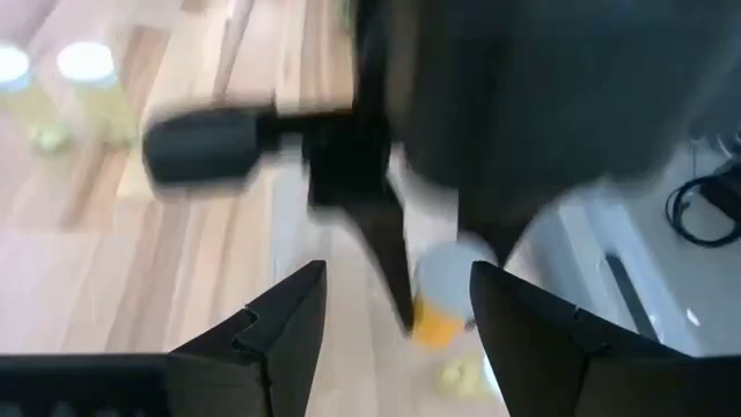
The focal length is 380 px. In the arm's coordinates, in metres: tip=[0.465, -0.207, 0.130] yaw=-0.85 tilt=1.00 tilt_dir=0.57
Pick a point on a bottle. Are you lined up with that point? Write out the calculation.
Bottle: pixel (24, 99)
Going straight down, the gripper lands at: (405, 274)
Offset right in the image ≈ -0.190 m
Offset up in the image ≈ 0.123 m
Image right, in the arm's axes = (cos(yaw), sin(yaw)) = (cos(-0.85), sin(-0.85)) = (0.660, -0.751)
Image up, in the arm's axes = (-sin(yaw), cos(yaw)) = (0.751, 0.660)
Move = offset right × image right + offset up × image up = -0.190 × (0.660, -0.751) + 0.123 × (0.751, 0.660) = (-0.033, 0.224) m
Target = tip + move = (0.465, -0.207) + (-0.033, 0.224) = (0.432, 0.017) m
Length of the move = √((-0.033)² + 0.224²) = 0.226 m
Lined up (within 0.02 m)? 0.226 ≥ 0.02, so no
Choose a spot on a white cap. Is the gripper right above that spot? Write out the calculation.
White cap: pixel (86, 65)
Going straight down, the gripper lands at: (405, 274)
Offset right in the image ≈ -0.161 m
Offset up in the image ≈ 0.140 m
Image right, in the arm's axes = (cos(yaw), sin(yaw)) = (cos(-0.85), sin(-0.85)) = (0.660, -0.751)
Image up, in the arm's axes = (-sin(yaw), cos(yaw)) = (0.751, 0.660)
Move = offset right × image right + offset up × image up = -0.161 × (0.660, -0.751) + 0.140 × (0.751, 0.660) = (-0.001, 0.213) m
Target = tip + move = (0.465, -0.207) + (-0.001, 0.213) = (0.464, 0.006) m
Length of the move = √((-0.001)² + 0.213²) = 0.213 m
Lined up (within 0.02 m)? 0.213 ≥ 0.02, so no
